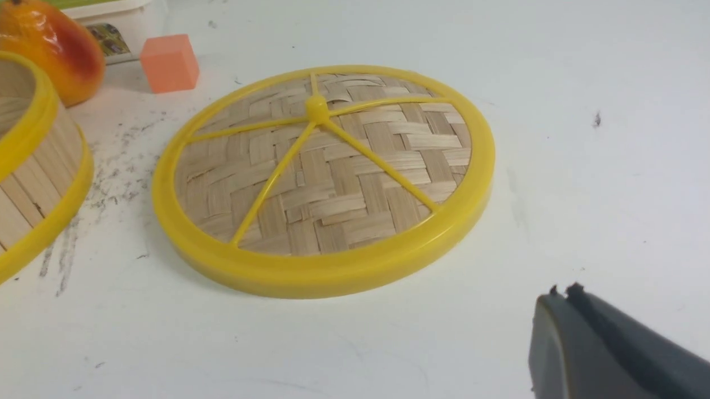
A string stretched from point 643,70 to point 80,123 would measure 45.1cm.
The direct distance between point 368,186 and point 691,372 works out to 21.7cm.
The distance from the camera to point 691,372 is 8.4cm.
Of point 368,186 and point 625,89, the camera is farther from point 625,89.
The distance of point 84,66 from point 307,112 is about 22.2cm.
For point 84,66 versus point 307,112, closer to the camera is point 307,112.
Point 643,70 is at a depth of 38.7cm.
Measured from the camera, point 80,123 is 43.3cm away.
